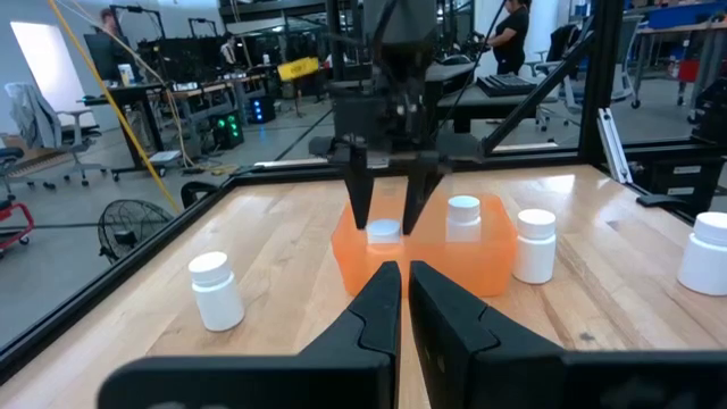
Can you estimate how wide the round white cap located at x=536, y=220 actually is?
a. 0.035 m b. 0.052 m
a
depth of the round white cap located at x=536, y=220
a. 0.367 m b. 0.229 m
a
